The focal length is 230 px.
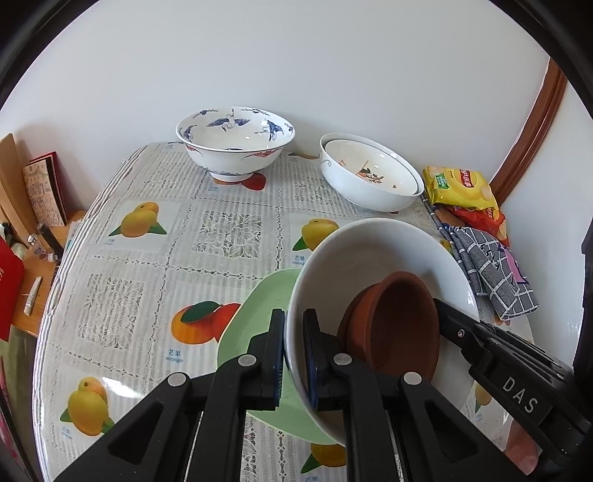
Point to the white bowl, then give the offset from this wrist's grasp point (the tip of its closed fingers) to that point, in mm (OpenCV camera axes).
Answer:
(374, 256), offset (51, -36, 5)

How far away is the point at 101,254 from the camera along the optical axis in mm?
211

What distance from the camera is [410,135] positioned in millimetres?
414

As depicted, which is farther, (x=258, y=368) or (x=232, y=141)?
(x=232, y=141)

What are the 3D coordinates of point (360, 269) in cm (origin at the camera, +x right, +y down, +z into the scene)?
(4.1, 0.7, 13.5)

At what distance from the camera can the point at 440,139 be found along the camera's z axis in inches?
16.34

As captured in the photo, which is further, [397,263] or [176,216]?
[176,216]

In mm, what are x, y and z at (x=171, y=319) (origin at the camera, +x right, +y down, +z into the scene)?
(-120, 60, 196)

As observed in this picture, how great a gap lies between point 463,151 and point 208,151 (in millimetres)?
609

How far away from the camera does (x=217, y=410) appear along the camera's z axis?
52 mm

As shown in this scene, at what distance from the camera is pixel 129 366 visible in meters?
0.16

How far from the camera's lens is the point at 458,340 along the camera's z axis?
0.10m

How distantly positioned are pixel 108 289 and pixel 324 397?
0.824 ft

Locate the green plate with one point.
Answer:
[252, 326]

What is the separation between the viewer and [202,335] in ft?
0.65

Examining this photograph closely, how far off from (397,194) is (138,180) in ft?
1.33

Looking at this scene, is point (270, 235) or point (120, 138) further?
point (120, 138)

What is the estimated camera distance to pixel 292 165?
0.40 m

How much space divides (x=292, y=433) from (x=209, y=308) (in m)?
0.14
